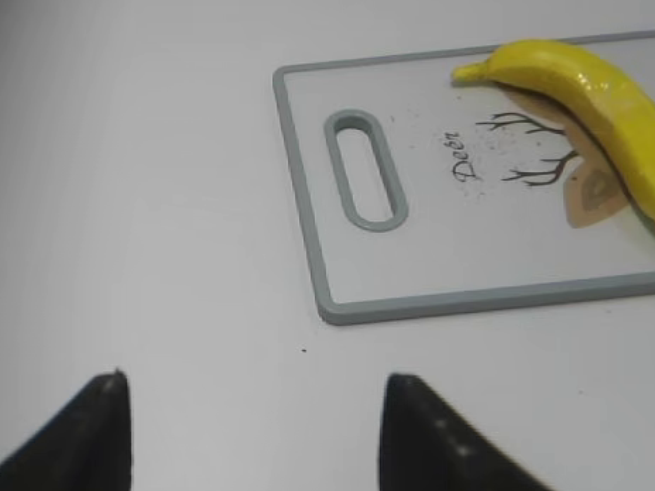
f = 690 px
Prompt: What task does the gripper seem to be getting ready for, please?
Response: Possibly picking up the banana

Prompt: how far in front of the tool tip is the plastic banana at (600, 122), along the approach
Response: 34.6 centimeters

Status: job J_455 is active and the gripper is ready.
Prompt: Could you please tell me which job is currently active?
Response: J_455

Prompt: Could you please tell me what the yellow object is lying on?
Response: A grey-edged cutting board

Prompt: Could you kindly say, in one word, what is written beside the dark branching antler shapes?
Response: Deer

